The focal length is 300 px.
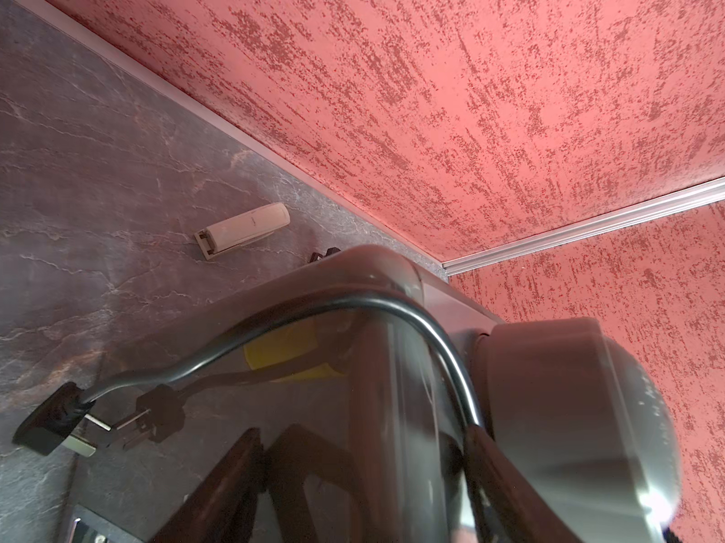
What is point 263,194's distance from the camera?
1.364 ft

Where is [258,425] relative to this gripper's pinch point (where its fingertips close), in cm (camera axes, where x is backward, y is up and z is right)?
(-0.6, 0.2, -3.4)

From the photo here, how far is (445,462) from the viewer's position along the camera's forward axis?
8.4 centimetres

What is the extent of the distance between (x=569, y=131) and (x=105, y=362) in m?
0.62

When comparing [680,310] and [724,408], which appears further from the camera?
[680,310]

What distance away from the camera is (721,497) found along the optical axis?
558mm

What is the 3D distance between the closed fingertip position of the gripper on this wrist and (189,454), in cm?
8.5

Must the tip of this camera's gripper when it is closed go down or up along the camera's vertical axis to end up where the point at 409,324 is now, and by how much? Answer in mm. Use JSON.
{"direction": "up", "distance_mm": 36}

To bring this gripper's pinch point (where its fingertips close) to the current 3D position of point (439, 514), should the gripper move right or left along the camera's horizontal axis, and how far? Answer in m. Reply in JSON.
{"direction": "right", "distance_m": 0.019}

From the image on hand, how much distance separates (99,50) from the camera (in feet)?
0.97

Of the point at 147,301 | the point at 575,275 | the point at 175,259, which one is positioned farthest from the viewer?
the point at 575,275

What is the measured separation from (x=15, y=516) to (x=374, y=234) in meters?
0.54

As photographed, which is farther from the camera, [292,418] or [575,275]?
[575,275]

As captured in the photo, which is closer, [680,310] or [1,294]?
[1,294]

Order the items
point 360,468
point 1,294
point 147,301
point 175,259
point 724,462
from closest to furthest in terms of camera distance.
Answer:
point 360,468 < point 1,294 < point 147,301 < point 175,259 < point 724,462

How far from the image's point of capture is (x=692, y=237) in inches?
25.86

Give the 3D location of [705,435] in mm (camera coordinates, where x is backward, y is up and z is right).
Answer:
(-585, -294, 656)

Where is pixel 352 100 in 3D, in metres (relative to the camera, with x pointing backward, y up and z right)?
(-0.395, 0.208, -0.013)

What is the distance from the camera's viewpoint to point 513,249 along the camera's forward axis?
856mm

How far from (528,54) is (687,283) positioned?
2.089 feet

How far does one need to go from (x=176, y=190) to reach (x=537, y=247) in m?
0.84

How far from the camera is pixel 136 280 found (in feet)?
0.90

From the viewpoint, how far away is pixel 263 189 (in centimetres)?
41.6

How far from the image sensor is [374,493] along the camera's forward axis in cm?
7.1

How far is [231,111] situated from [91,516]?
0.41 metres

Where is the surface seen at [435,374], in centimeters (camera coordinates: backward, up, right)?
(-8.8, -2.8, 2.1)

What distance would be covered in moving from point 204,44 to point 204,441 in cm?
37.1
